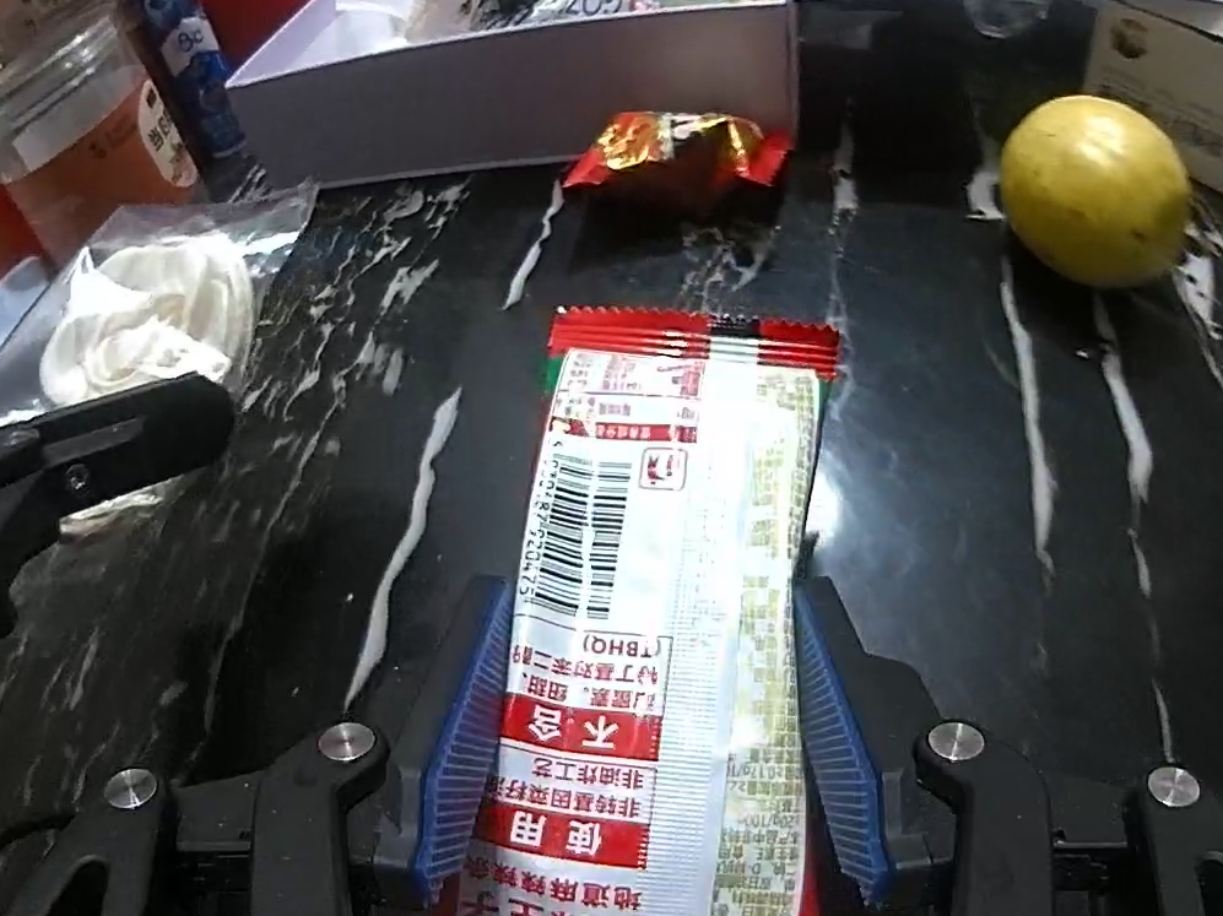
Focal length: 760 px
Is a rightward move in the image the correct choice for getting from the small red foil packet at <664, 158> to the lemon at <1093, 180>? yes
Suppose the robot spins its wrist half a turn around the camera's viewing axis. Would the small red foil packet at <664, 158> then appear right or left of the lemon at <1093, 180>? right
